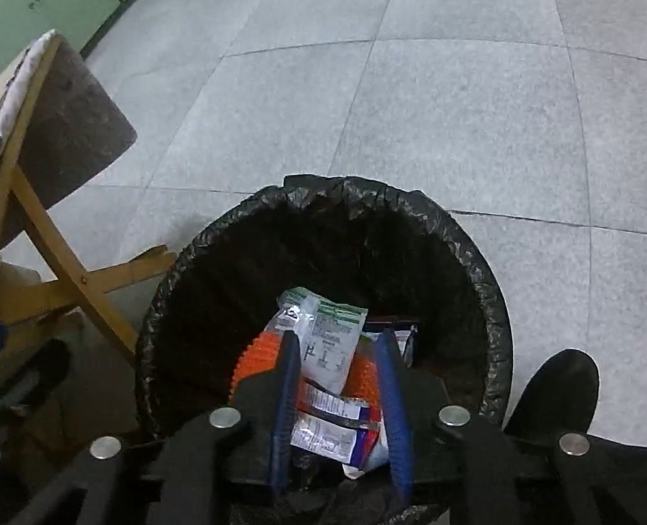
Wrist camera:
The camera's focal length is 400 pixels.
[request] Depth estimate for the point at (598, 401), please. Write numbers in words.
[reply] seventeen inches
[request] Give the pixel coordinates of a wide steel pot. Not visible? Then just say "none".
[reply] none
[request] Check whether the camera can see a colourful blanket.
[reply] no
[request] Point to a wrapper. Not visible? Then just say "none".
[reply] (331, 430)
